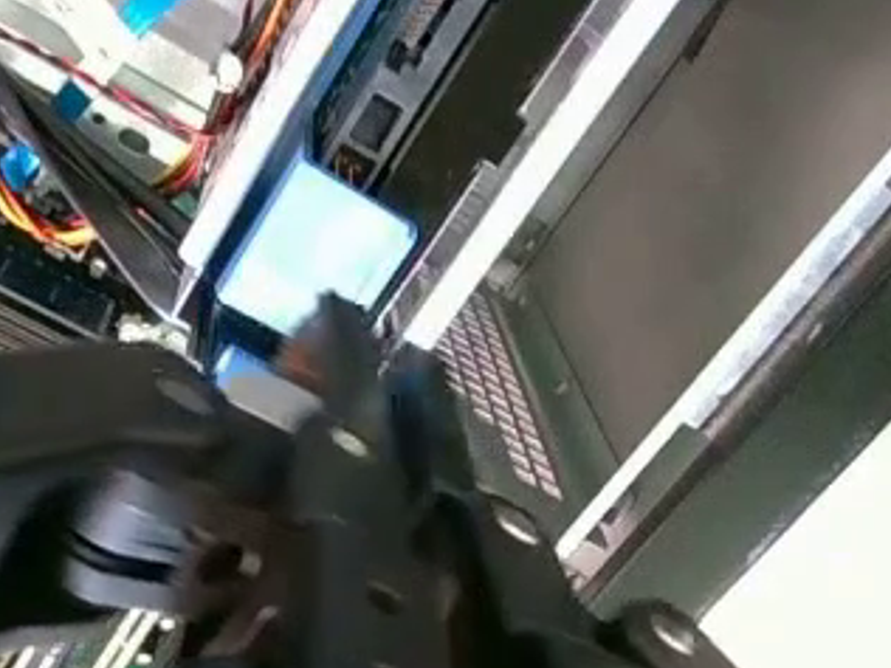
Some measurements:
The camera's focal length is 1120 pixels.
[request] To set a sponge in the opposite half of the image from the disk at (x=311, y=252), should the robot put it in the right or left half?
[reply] Right
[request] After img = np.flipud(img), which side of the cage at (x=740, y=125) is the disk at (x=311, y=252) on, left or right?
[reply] Left
